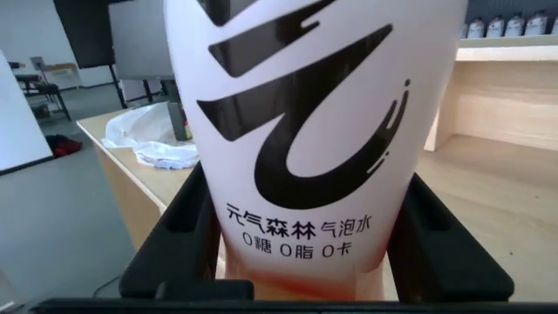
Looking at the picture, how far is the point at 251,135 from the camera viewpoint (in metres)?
0.07

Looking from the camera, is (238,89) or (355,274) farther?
(355,274)

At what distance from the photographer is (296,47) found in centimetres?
5.3

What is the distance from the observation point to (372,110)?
2.39 inches

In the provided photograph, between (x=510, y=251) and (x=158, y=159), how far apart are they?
59.0cm

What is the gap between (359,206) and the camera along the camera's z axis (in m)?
0.07

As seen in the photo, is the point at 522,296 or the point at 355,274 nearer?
the point at 355,274

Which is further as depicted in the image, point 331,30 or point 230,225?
point 230,225

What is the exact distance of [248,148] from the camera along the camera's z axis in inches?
2.65

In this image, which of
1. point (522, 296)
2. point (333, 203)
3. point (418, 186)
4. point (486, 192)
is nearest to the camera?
point (333, 203)

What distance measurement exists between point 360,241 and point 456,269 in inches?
0.94

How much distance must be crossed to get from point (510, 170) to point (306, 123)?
1.929 ft

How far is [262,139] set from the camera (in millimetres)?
65

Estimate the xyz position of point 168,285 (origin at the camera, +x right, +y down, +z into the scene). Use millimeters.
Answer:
(-25, 29, 64)

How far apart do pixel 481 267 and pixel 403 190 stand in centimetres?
2.6

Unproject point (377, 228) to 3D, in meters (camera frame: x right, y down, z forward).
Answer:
(0.029, 0.021, 0.083)

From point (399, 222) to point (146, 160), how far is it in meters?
0.59

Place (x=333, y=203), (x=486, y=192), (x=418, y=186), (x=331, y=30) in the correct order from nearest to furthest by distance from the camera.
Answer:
(x=331, y=30)
(x=333, y=203)
(x=418, y=186)
(x=486, y=192)

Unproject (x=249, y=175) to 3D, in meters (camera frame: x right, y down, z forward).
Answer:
(-0.007, 0.005, 0.071)

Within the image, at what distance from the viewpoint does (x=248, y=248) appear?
0.281 ft

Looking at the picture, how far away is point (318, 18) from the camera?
50mm

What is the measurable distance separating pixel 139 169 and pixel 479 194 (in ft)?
2.14

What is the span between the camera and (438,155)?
571mm
